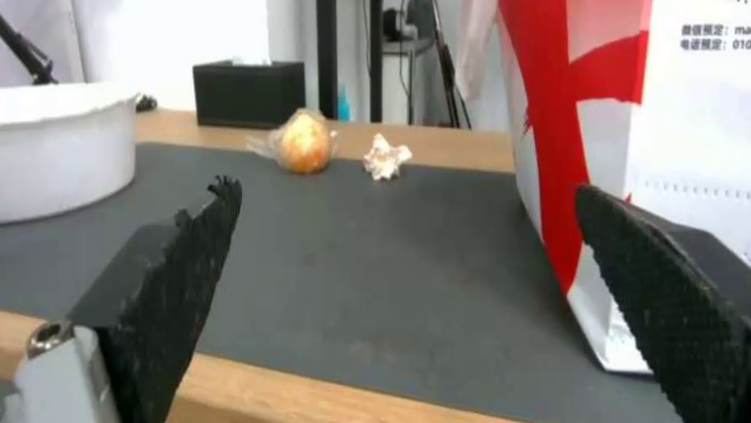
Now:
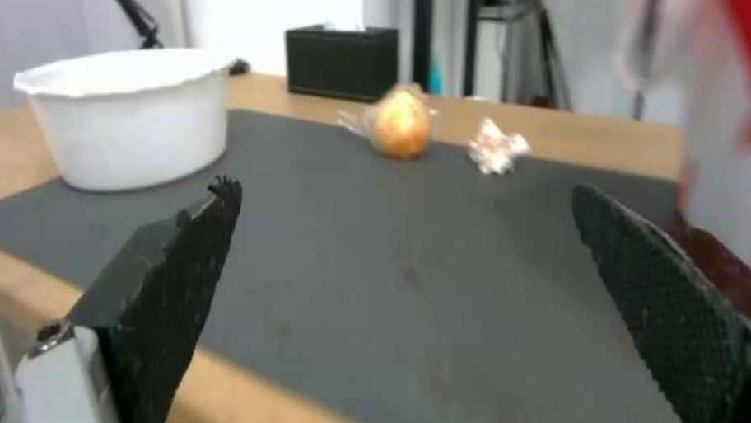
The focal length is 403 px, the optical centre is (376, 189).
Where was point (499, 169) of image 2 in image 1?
[388, 175]
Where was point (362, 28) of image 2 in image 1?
[269, 62]
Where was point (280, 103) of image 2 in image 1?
[189, 135]
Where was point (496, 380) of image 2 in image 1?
[370, 322]
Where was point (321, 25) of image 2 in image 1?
[229, 61]
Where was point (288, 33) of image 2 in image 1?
[196, 68]
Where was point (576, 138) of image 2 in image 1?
[456, 149]
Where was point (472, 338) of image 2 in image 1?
[354, 297]
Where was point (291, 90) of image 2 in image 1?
[200, 123]
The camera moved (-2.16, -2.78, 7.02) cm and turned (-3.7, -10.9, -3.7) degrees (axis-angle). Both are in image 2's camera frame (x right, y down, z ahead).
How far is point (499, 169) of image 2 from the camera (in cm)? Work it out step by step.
Same point in image 1: (388, 175)
Lens distortion: small
Without the rotation = (388, 175) rotated by (3.7, 10.9, 3.7) degrees = (468, 151)
Parallax in x = 468 - 499 = -31 px
Pixels from centre = 468 - 376 = 92 px
Depth = (focal length × move right - pixels from centre × move ahead) / parallax = (403 × (-2.16) - 92 × 7.02) / (-31) = (-870.48 - 645.84) / (-31) = -1516.32 / (-31) = 48.9 cm
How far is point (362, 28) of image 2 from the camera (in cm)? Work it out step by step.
Same point in image 1: (269, 62)
Lens distortion: small, but non-square pixels can throw off triangulation
Estimated depth ≈ 79.3 cm
